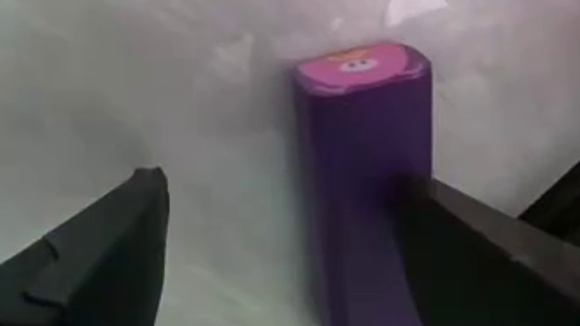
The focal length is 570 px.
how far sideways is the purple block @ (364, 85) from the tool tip Right: 0.5 in.
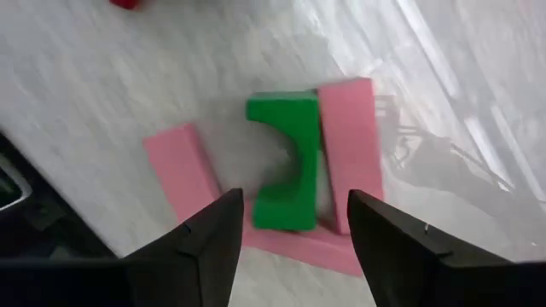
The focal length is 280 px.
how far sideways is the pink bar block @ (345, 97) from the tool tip Right: 0.9 in.
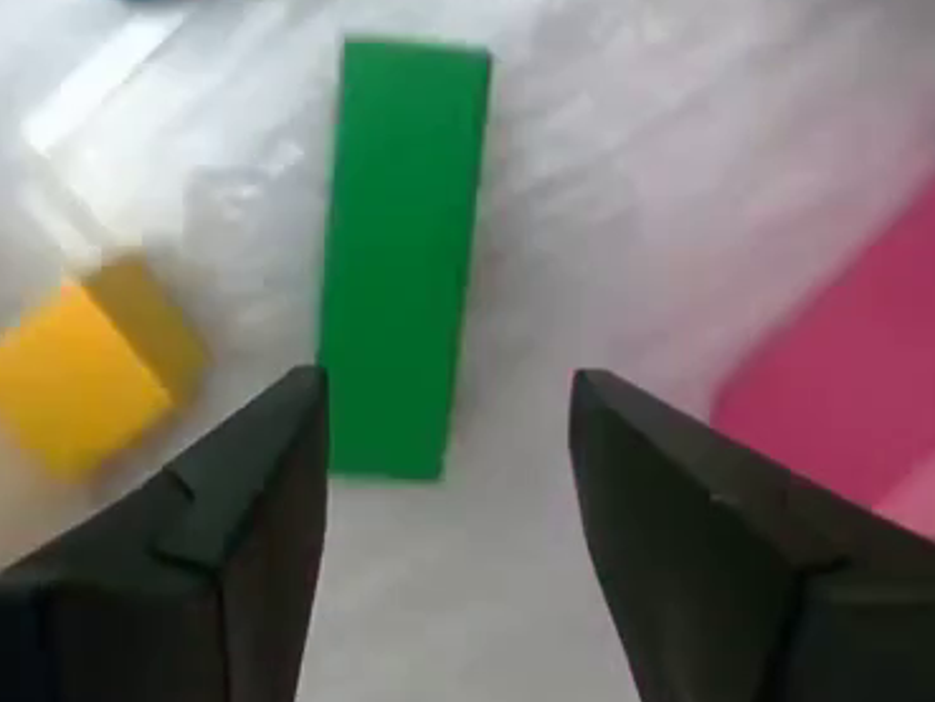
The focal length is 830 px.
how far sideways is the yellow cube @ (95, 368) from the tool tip Left: 2.5 in.
